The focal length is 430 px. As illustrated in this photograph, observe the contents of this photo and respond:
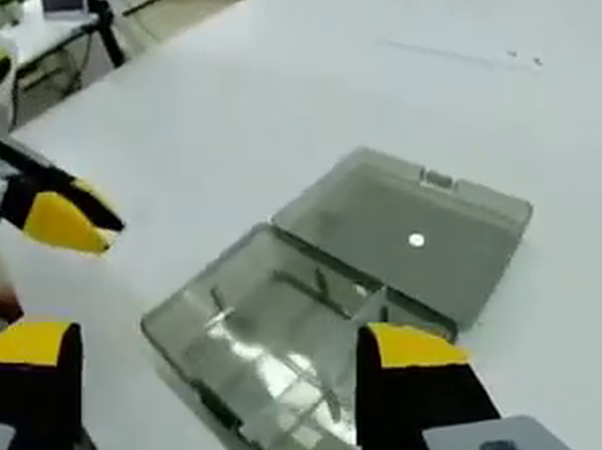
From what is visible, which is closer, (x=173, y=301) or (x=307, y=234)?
(x=173, y=301)

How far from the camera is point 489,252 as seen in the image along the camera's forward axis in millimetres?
269

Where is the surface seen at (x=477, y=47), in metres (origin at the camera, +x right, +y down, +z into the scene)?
(0.254, -0.228, 0.523)

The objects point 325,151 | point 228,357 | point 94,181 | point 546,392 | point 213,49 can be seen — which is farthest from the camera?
point 213,49

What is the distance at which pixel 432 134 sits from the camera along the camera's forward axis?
41.5cm

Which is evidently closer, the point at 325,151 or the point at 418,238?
the point at 418,238

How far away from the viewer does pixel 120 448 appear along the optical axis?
0.796ft

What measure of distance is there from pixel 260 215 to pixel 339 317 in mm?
134

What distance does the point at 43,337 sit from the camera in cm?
8.8

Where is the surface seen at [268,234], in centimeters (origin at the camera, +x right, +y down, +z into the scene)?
(-2.3, 0.7, 30.9)

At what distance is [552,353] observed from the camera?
0.23 meters

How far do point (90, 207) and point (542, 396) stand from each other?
32.5cm

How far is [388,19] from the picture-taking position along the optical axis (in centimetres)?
65.6

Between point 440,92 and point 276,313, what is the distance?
0.32 metres

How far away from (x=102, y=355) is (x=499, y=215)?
313mm

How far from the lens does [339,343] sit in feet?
0.92

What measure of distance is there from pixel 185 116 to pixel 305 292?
350mm

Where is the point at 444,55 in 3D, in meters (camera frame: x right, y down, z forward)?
(0.201, -0.215, 0.523)

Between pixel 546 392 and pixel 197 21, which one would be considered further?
pixel 197 21

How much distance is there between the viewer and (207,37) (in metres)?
0.79

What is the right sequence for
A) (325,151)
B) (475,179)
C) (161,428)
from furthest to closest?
1. (325,151)
2. (475,179)
3. (161,428)

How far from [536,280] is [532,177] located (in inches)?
4.31

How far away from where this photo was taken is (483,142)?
38.8cm
